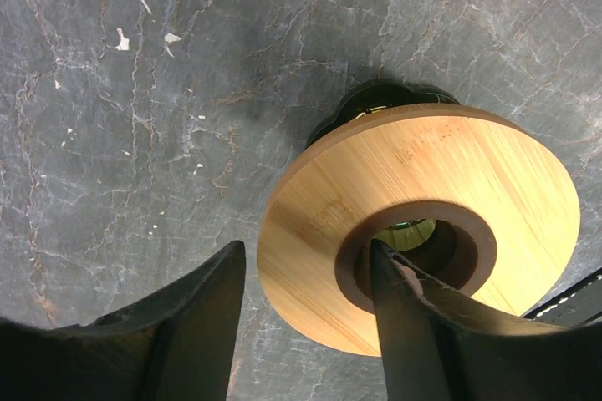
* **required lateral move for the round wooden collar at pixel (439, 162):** right
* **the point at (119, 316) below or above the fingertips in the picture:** below
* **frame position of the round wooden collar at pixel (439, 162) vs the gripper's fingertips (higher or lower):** higher
